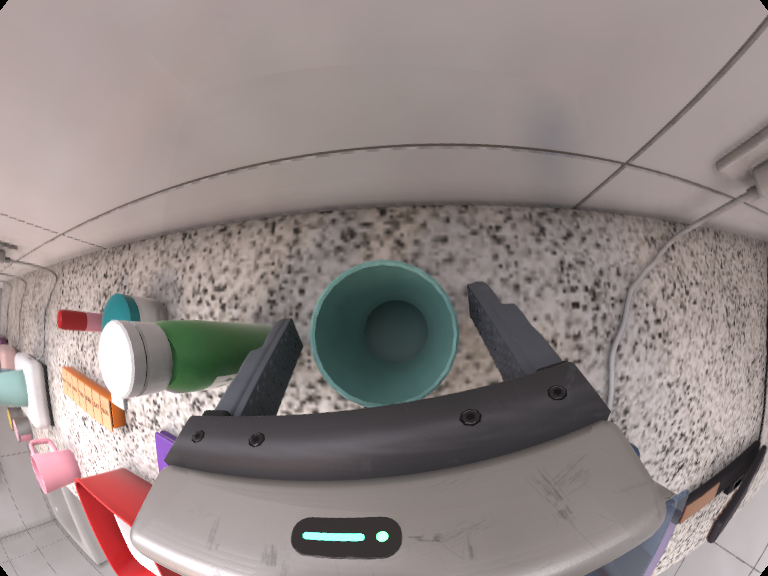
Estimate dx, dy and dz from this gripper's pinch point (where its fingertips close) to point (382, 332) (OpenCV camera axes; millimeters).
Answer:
(1, 18, 65)

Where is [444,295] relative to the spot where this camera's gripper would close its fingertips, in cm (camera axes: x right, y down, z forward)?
(2.8, -1.2, -2.9)

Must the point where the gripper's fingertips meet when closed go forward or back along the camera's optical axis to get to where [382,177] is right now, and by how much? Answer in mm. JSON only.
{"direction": "forward", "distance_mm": 36}

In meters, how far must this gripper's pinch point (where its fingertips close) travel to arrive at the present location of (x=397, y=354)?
0.072

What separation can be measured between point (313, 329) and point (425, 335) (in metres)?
0.108

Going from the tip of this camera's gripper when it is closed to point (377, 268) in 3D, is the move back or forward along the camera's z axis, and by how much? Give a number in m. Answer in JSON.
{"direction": "back", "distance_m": 0.019}

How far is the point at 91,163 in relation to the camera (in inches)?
4.24

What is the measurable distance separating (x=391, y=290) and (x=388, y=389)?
6.6 centimetres

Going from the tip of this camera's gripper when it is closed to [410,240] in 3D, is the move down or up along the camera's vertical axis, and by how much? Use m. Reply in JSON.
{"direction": "up", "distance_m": 0.054}

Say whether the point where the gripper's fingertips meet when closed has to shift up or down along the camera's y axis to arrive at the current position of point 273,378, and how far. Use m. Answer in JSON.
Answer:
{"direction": "down", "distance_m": 0.024}

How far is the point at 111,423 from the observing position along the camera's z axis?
0.213 m

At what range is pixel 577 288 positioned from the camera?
8.10 inches

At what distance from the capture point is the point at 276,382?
116 mm

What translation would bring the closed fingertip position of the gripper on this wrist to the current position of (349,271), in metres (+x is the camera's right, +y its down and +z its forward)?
(-0.014, -0.023, -0.023)

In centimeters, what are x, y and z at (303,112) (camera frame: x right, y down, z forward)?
(-3.9, -8.6, 11.8)

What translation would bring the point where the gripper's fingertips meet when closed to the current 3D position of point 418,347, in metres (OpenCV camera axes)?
(0.028, 0.029, 0.060)

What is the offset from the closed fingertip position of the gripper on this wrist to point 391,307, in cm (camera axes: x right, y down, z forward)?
(0.8, -0.1, 6.7)

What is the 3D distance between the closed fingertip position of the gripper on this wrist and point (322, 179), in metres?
0.107

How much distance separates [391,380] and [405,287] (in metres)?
0.056

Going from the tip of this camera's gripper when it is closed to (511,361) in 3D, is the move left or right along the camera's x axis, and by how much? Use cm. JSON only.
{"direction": "right", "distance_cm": 4.6}
